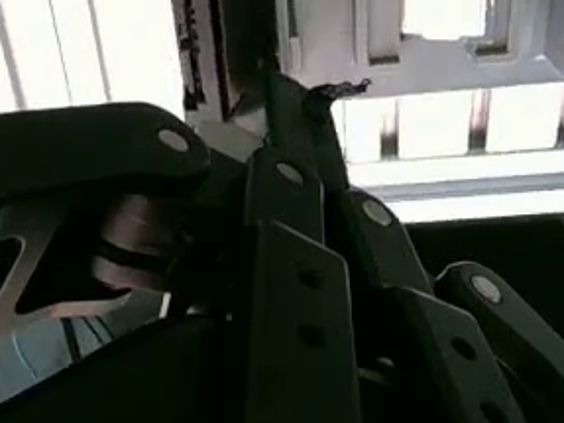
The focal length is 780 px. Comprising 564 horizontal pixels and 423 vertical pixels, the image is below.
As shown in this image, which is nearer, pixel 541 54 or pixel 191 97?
pixel 191 97

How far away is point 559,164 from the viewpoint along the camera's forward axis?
365 mm

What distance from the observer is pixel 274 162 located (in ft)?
0.396

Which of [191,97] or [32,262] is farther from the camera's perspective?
[191,97]

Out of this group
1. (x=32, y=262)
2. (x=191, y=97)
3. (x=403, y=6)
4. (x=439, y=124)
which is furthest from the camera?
(x=439, y=124)

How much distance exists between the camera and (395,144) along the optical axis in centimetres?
35.7

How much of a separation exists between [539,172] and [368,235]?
10.61 inches

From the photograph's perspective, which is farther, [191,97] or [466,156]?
[466,156]

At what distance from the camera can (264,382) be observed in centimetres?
7.4

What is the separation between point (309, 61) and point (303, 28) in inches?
0.60

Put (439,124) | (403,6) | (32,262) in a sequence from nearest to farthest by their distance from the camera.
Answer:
(32,262) < (403,6) < (439,124)

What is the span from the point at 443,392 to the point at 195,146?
5.0 cm

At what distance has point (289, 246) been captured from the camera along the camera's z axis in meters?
0.097

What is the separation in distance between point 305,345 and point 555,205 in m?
0.322

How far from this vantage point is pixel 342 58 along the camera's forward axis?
12.62 inches

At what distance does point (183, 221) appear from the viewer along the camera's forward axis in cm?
10.8

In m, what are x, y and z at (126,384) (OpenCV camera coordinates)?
(-0.015, 0.017, 0.076)

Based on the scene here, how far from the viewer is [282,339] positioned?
3.19 inches

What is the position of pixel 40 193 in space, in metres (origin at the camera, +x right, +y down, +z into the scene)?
(-0.029, -0.002, 0.090)

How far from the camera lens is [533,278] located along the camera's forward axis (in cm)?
124.8

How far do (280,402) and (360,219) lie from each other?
0.053m

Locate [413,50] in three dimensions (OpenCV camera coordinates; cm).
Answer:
(5.3, -6.6, 32.0)

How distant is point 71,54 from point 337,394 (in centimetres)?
27.4
